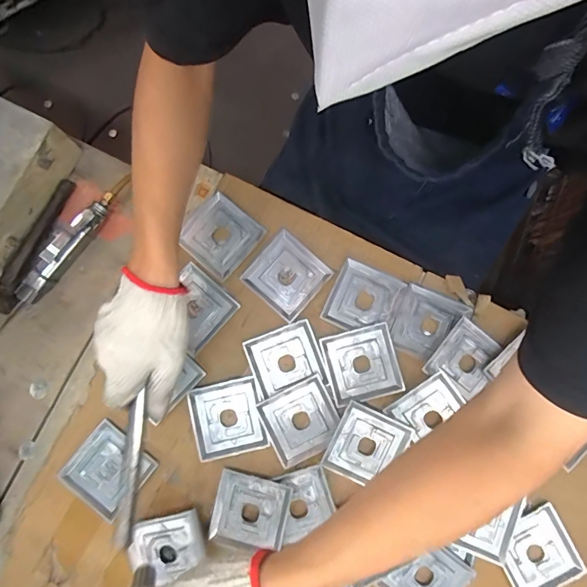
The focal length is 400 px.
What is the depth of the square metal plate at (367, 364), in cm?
51.3
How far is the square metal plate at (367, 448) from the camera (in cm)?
49.4
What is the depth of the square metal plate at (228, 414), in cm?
50.6
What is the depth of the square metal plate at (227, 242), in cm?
52.8
